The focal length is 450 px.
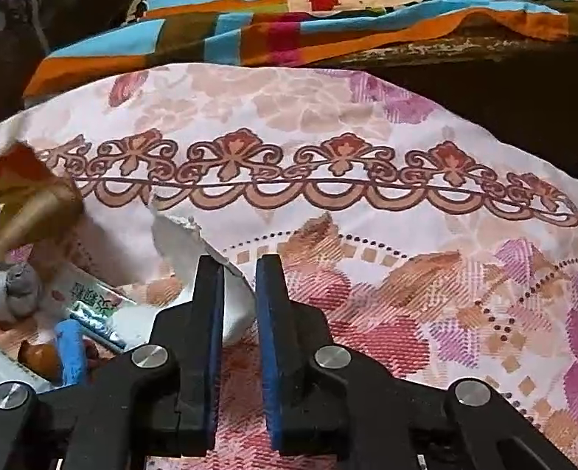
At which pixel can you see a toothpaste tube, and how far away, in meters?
(88,305), 0.160 meters

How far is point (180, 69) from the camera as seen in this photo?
0.240m

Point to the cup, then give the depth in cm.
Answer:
(33, 202), 15.9 cm

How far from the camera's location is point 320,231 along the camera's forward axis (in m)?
0.170

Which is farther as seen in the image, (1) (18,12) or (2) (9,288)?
(1) (18,12)

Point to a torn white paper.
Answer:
(188, 243)

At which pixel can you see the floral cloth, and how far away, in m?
[383, 220], 0.168 m

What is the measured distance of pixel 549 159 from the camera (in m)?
0.601

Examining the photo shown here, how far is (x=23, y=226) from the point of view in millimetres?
157

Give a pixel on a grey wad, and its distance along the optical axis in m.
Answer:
(7, 287), 0.153 m

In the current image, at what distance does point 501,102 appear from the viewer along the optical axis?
1.771 ft

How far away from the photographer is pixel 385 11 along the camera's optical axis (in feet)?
1.909

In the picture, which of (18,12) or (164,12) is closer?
(164,12)

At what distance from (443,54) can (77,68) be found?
0.472 m

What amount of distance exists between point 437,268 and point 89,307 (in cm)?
12.6

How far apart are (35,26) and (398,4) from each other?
98.7 cm

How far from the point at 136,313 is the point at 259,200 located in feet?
0.216

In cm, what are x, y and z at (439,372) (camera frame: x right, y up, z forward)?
(4.5, -4.2, 12.8)

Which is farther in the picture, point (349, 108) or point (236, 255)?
point (349, 108)

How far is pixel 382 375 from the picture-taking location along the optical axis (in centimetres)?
7.9

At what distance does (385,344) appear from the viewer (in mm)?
137

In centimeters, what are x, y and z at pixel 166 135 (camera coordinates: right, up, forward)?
(-5.9, 4.7, 21.0)
